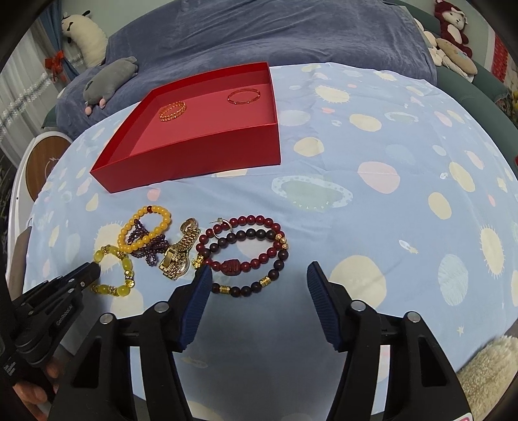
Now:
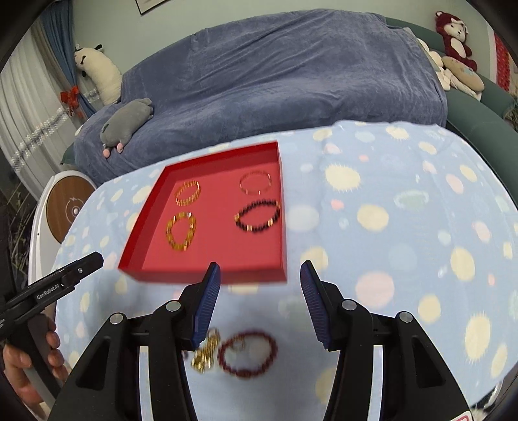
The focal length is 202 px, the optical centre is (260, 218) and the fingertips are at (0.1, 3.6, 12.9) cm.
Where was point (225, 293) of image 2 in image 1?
[210, 179]
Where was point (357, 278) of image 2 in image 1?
[357, 164]
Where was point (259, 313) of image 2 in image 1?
[251, 192]
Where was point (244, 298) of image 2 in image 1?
[231, 180]
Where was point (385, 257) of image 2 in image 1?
[382, 150]
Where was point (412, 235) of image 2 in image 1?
[406, 140]
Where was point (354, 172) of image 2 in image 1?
[343, 92]
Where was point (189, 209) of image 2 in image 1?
[173, 121]
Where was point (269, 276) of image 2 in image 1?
[259, 160]
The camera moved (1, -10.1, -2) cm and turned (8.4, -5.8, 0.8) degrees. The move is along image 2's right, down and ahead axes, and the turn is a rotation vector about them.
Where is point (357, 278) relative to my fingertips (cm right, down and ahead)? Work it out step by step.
Match in image 1: (357, 164)
Lens distortion: too large to triangulate
Estimated depth ≈ 20.4 cm
Right of the camera ≈ 11.1 cm
Down from the camera ≈ 7.0 cm
Offset = (right, down, depth) − fingertips = (11.1, 7.0, 20.4) − (0.1, 3.6, 12.9) = (11.0, 3.4, 7.5) cm
Between the fingers? no
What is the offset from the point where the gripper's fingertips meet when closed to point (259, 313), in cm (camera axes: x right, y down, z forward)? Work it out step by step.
Match in image 1: (251, 192)
Lens distortion: too large to triangulate
Estimated depth ≈ 20.7 cm
Right of the camera ≈ -0.1 cm
Down from the camera ≈ 10.7 cm
Offset = (right, down, depth) − fingertips = (-0.1, 10.7, 20.7) − (0.1, 3.6, 12.9) = (-0.2, 7.1, 7.8) cm
Between the fingers? no
